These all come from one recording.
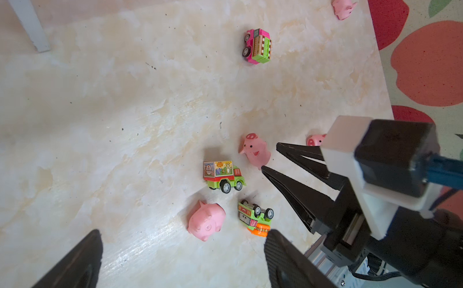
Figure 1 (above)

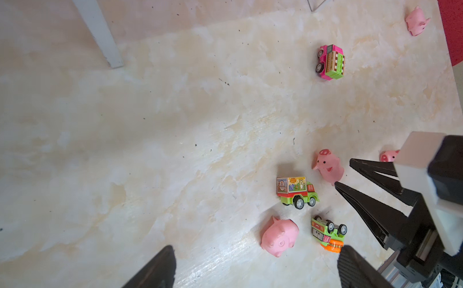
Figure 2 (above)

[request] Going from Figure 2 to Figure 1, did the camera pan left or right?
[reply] right
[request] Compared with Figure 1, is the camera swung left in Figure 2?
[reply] yes
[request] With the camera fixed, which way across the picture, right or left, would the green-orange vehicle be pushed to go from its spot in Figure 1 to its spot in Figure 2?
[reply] right
